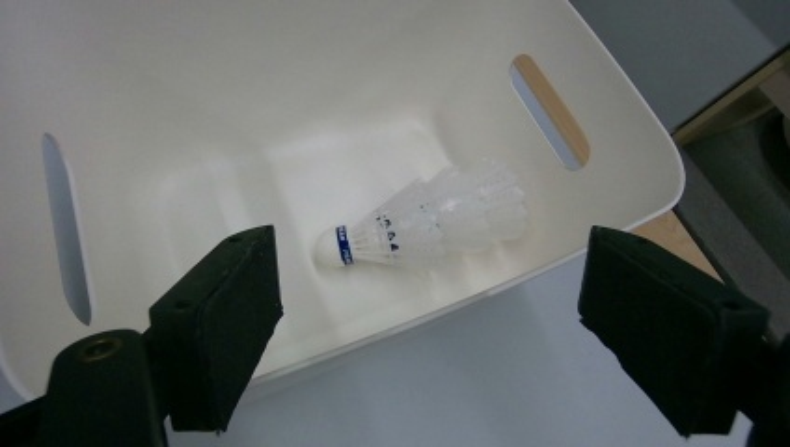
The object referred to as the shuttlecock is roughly 15.0 centimeters long.
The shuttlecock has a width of 6.3 centimeters.
